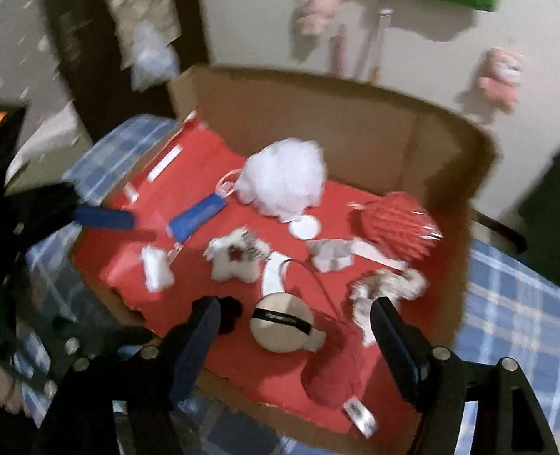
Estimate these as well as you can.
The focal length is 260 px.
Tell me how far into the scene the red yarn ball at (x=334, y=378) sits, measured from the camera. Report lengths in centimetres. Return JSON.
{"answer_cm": 16.2}
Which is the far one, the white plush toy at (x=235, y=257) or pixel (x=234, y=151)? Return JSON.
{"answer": "pixel (x=234, y=151)"}
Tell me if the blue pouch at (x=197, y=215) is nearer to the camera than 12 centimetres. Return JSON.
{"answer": false}
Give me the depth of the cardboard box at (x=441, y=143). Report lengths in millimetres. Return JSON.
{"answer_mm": 200}
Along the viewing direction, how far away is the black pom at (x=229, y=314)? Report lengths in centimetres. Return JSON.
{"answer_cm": 21.3}
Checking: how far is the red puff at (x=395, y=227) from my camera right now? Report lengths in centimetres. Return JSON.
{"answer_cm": 22.5}
